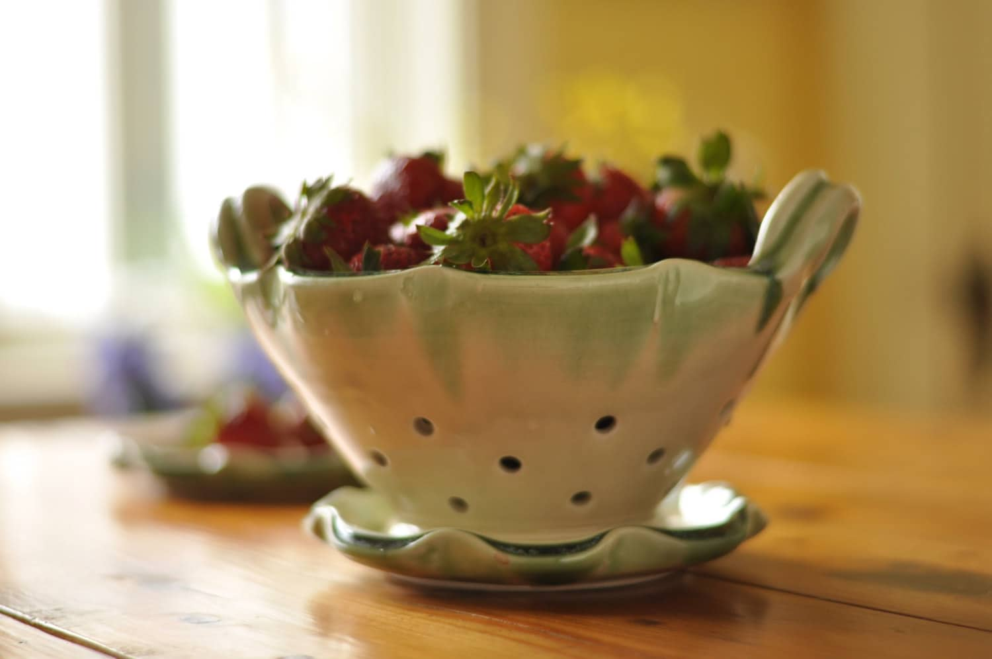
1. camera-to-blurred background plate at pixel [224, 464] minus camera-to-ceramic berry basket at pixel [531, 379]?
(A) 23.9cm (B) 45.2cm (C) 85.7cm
A
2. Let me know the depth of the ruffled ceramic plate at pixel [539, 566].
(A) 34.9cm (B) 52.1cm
B
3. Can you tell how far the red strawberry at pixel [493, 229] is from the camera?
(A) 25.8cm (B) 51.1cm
B
